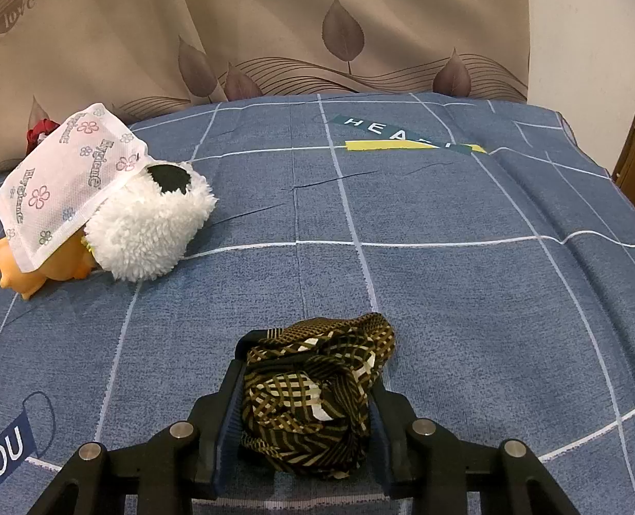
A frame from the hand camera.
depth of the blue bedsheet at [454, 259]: 166 mm
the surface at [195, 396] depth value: 112 mm
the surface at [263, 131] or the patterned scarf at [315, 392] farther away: the surface at [263, 131]
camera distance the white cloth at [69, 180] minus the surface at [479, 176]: -100 mm
